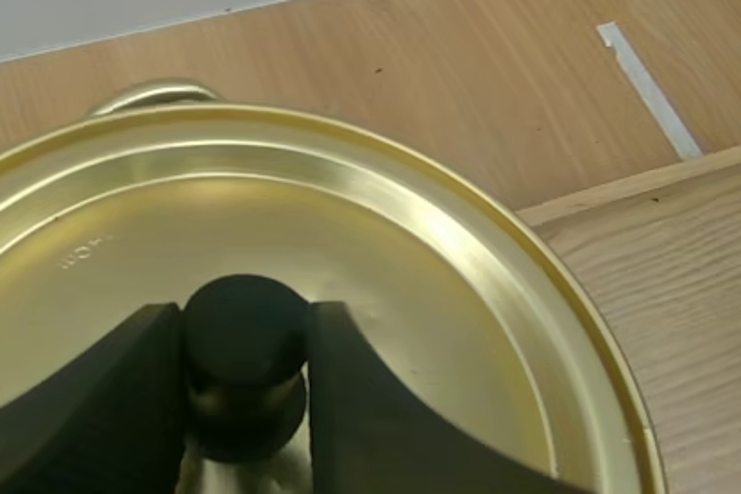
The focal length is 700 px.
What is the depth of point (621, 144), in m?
0.332
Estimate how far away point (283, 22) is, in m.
0.349
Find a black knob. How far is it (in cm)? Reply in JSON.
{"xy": [244, 339], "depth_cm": 11.9}
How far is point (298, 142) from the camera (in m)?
0.183
